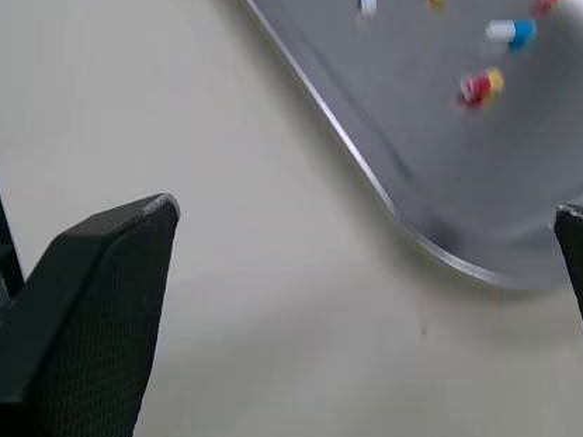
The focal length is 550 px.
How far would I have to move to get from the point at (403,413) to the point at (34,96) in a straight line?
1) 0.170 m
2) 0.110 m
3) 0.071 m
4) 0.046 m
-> 1)
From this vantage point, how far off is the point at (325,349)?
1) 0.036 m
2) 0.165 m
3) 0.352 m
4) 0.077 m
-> 2)
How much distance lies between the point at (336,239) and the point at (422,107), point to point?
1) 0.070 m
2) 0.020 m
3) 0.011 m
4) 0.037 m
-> 1)
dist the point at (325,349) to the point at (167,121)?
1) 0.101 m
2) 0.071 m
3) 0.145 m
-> 1)
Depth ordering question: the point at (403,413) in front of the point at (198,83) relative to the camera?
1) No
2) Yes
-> 2)
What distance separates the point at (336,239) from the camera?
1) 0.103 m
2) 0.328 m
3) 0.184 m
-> 3)
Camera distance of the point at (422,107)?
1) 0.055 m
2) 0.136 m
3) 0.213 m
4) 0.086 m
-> 3)
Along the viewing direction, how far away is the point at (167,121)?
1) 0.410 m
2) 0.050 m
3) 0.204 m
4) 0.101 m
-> 3)
